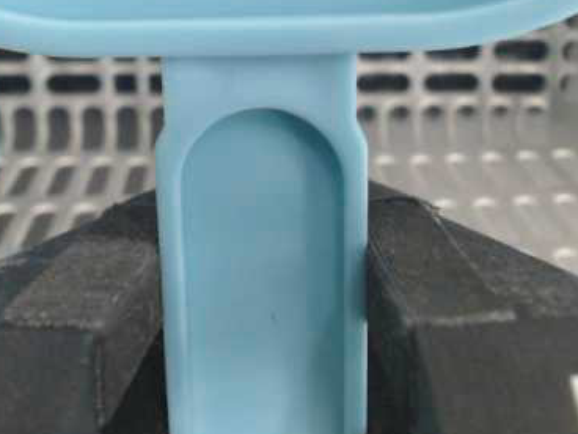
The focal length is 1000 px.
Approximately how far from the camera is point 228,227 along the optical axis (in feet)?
0.421

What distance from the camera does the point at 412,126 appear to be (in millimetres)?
423

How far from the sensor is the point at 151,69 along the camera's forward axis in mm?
415

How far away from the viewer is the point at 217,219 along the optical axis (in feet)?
0.420

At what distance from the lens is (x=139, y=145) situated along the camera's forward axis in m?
0.416

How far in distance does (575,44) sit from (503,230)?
107 millimetres

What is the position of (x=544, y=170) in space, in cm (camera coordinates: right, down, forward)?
(10.2, -1.8, 39.8)

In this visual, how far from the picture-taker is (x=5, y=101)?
41.1 centimetres

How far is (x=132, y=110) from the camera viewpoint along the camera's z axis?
0.419 m

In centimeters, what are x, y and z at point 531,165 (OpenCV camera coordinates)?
(9.8, -2.1, 40.2)

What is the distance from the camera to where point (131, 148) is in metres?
0.416

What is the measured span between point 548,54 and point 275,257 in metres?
0.317

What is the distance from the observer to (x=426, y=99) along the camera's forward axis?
1.379 ft

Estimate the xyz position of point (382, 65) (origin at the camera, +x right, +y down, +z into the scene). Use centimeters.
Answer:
(3.9, -6.4, 41.6)
